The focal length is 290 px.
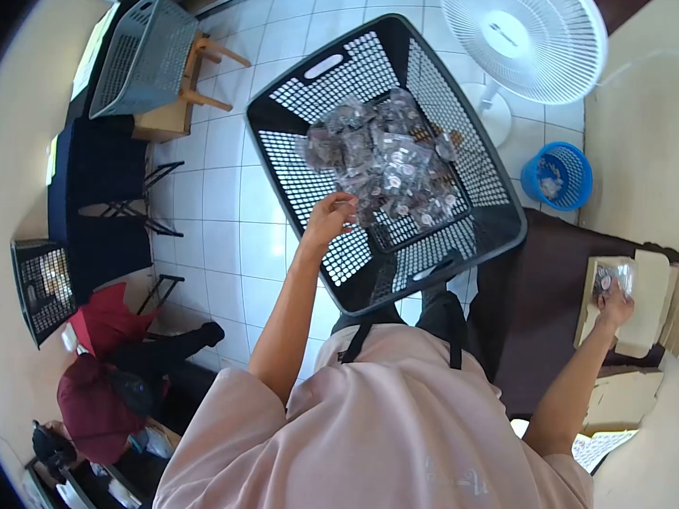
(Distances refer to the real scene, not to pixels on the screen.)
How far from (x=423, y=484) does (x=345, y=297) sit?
49.1 cm

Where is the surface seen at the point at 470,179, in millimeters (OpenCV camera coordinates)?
(336, -201, 683)

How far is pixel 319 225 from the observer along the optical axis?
45.6cm

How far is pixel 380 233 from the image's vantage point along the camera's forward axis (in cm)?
86.5

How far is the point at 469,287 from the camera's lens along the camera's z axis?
123.6cm

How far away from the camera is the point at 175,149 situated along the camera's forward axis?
1703mm

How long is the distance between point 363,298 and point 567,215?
1.08m

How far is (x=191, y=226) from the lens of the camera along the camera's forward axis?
1734mm

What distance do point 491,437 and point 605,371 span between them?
51.9 centimetres

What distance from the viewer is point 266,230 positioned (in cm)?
162.6

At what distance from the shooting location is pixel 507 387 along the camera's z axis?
1.666 feet

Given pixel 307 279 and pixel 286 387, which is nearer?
pixel 286 387

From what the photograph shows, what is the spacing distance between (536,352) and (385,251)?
51.0 centimetres

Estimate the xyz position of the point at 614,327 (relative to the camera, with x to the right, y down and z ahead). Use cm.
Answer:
(46.9, 12.8, 31.7)

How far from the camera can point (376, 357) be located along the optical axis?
453 millimetres

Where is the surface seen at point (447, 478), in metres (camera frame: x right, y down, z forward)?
(0.074, 0.175, 0.161)

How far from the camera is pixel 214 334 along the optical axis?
179.9 centimetres

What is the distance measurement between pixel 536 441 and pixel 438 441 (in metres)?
0.23

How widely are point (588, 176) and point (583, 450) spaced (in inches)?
38.38
